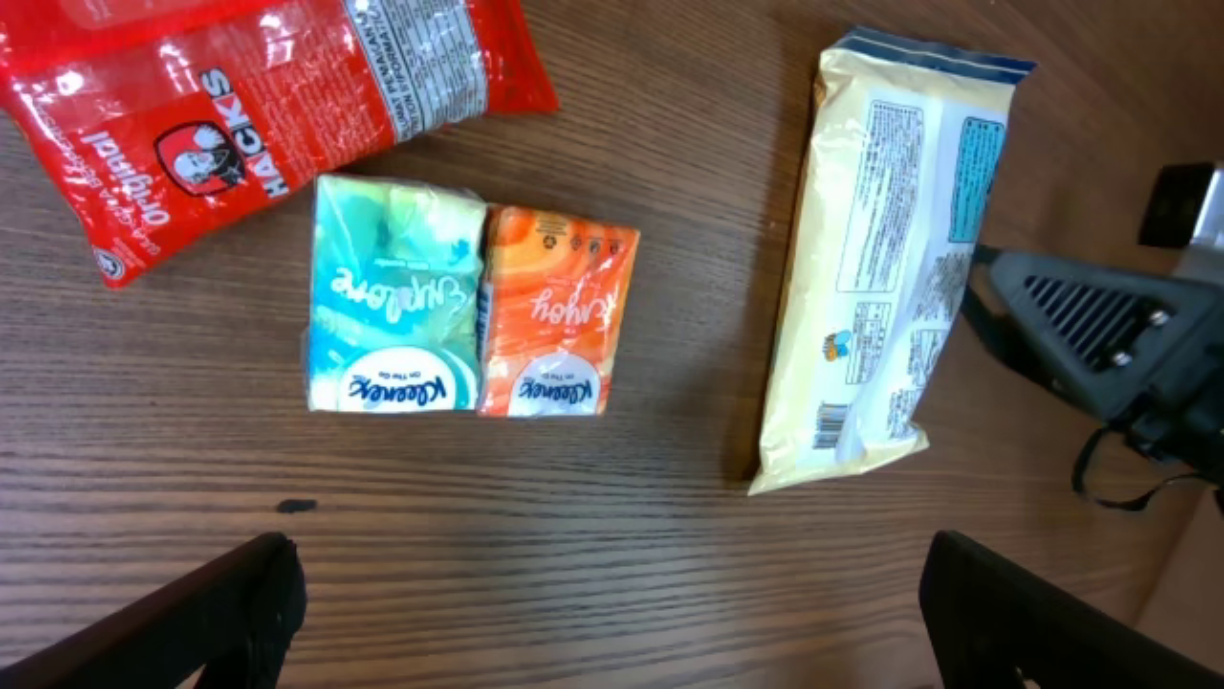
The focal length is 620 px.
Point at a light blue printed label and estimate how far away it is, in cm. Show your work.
Pixel: (983, 134)
Opposite edges: (965, 242), (985, 121)
Apparent size = sqrt((985 - 965)**2 + (242 - 121)**2) = 123 px
Real size ~ 5.8 cm
Depth = focal length * real size / apparent size = 620 * 5.8 / 123 = 29.2 cm
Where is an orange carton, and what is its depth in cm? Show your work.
Pixel: (555, 289)
Opposite edges: (532, 417), (566, 217)
Apparent size = sqrt((566 - 532)**2 + (417 - 217)**2) = 203 px
Real size ~ 7.3 cm
Depth = focal length * real size / apparent size = 620 * 7.3 / 203 = 22.3 cm
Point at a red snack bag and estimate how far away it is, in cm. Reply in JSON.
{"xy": [184, 104], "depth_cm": 14.7}
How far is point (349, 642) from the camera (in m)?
0.25
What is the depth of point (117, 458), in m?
0.19
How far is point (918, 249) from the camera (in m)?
0.30
